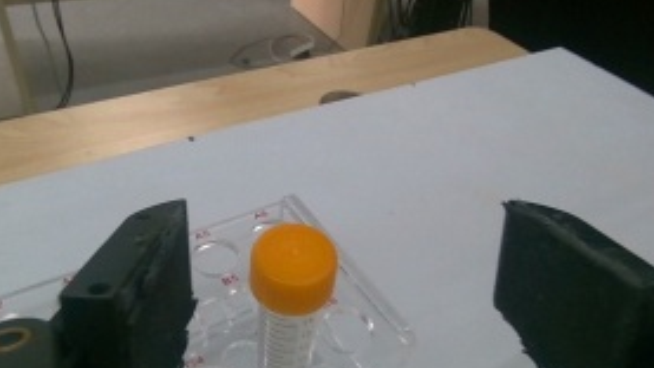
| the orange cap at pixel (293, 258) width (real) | 2 centimeters. |
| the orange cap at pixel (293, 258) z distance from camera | 12 centimeters. |
